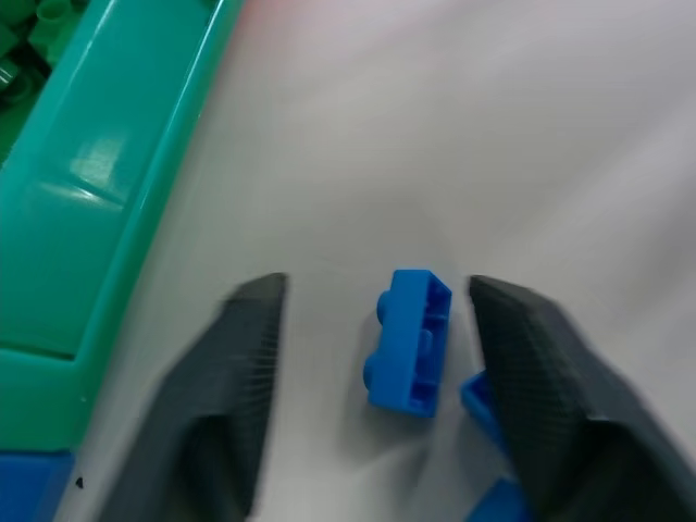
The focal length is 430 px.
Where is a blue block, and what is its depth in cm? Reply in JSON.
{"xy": [402, 374], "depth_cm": 8.9}
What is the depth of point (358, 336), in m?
0.11
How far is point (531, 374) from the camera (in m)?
0.07
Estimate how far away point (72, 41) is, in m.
0.11
